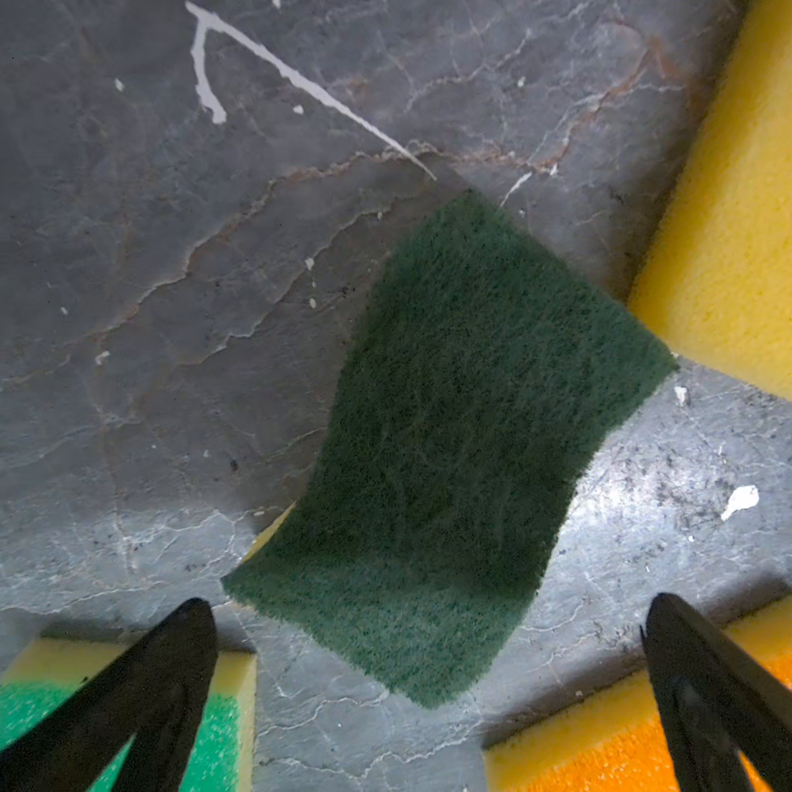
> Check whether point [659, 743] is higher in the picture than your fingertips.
No.
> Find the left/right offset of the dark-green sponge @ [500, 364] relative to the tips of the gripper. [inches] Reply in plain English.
The off-center distance of the dark-green sponge @ [500, 364] from the gripper centerline is 0.7 inches right.
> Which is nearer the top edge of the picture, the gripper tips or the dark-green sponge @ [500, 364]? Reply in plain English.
The dark-green sponge @ [500, 364] is closer to the top edge than the gripper tips.
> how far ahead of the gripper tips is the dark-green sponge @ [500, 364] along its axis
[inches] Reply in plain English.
In the gripper's forward direction, the gap from the tips to the dark-green sponge @ [500, 364] measures 1.2 inches.
